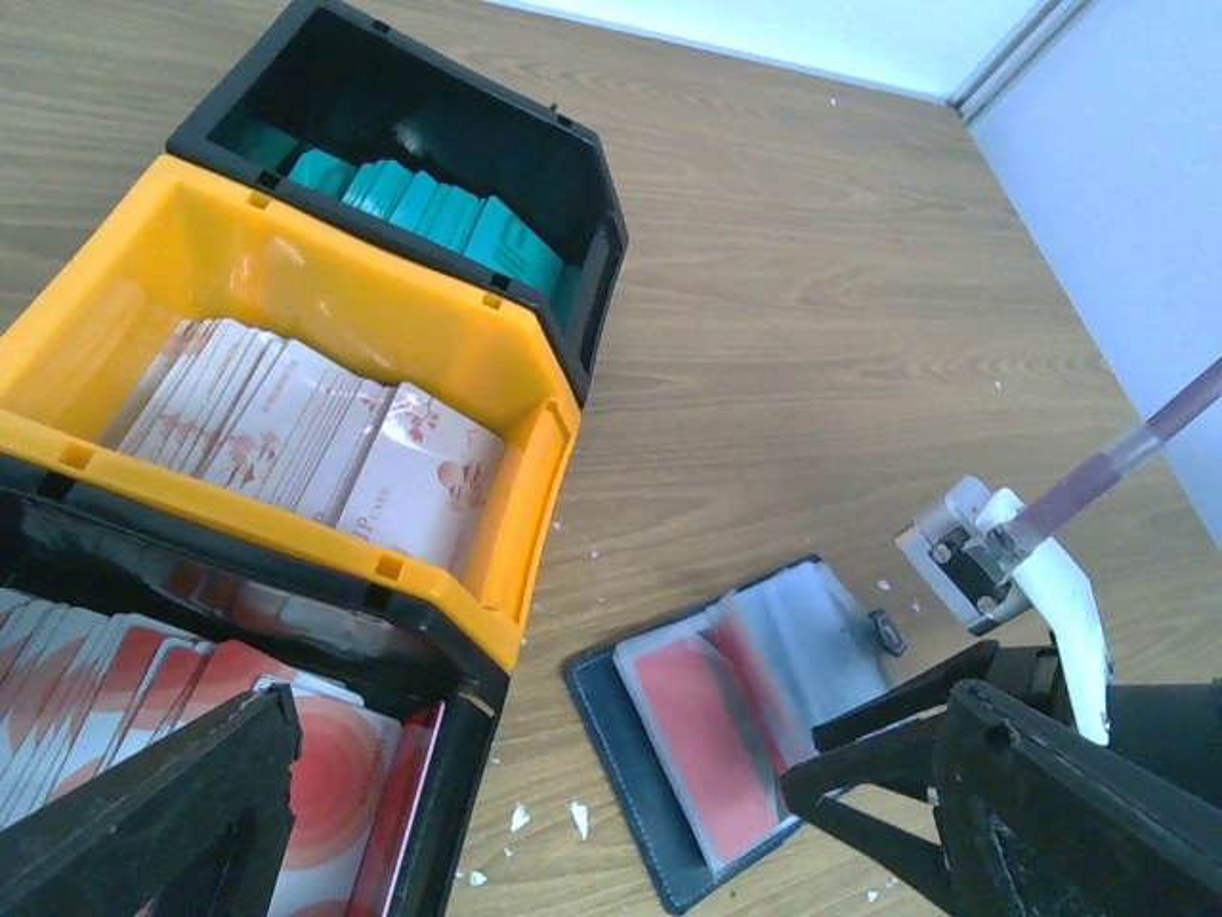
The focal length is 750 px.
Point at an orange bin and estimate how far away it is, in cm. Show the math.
Pixel: (197, 247)
Opposite edges: (48, 287), (553, 504)
Size in the image = √((553 - 48)² + (504 - 287)²) = 550 px
Actual size ≈ 18.1 cm
Distance from the camera = focal length · actual size / size in the image = 750 · 18.1 / 550 = 24.7 cm
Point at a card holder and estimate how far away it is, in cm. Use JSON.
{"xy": [680, 874], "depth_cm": 29.0}
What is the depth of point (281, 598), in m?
0.222
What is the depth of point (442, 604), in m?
0.227
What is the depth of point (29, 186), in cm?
30.9
